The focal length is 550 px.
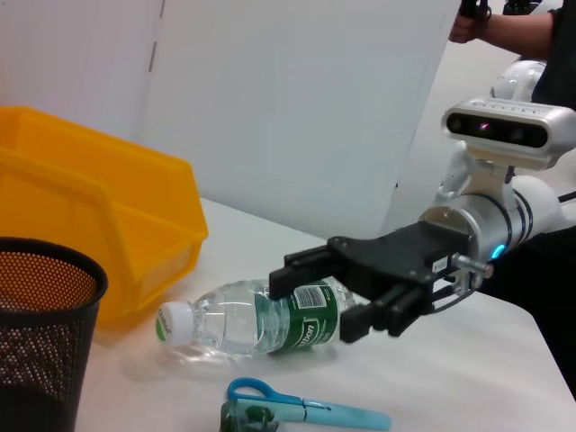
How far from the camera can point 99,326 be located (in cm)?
43.7

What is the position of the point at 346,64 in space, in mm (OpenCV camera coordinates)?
(93, -219, 783)

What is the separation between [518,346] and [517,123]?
35.0 centimetres

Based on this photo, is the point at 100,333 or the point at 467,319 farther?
the point at 467,319

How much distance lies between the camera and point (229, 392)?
393 millimetres

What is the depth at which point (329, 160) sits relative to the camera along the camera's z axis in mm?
820

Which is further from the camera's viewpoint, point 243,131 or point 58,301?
point 243,131

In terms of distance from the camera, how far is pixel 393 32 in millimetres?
763

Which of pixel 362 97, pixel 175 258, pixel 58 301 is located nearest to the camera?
pixel 58 301

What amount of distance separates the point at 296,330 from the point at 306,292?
0.111 ft

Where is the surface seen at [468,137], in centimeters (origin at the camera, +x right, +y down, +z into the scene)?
(13.5, -5.8, 39.8)

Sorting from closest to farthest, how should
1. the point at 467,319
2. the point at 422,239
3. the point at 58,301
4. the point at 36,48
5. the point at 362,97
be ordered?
the point at 58,301 → the point at 422,239 → the point at 36,48 → the point at 467,319 → the point at 362,97

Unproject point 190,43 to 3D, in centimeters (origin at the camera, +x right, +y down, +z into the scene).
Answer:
(-13.4, -25.6, 80.9)

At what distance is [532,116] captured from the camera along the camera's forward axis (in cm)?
36.5

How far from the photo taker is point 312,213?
2.769 ft

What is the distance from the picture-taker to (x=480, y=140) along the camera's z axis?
0.39 metres

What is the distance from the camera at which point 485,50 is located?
2346 mm

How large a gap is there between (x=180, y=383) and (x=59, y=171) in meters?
0.17

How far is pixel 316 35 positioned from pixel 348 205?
251 millimetres

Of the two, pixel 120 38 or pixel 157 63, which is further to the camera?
pixel 157 63

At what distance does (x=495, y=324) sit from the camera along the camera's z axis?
67.0 centimetres

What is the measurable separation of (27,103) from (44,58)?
5.2 cm

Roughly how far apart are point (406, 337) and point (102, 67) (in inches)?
19.49
